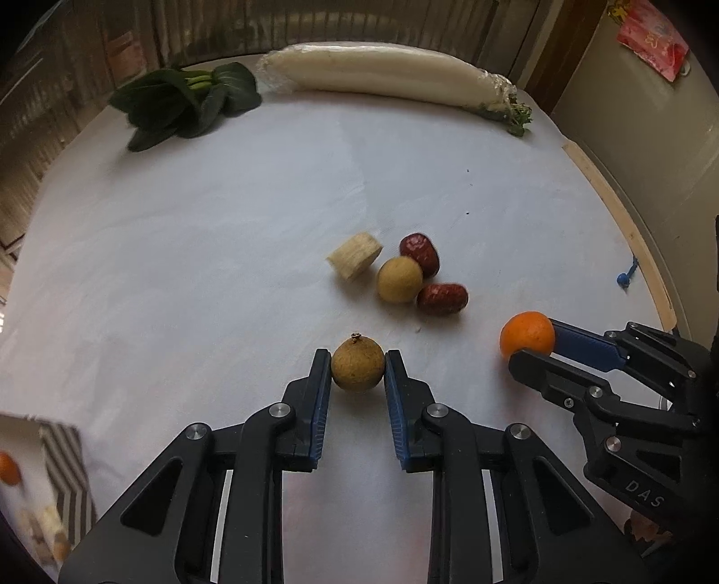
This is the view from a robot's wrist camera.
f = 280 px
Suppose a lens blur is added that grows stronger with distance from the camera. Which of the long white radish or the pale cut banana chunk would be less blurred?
The pale cut banana chunk.
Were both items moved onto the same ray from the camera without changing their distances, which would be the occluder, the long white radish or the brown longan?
The brown longan.
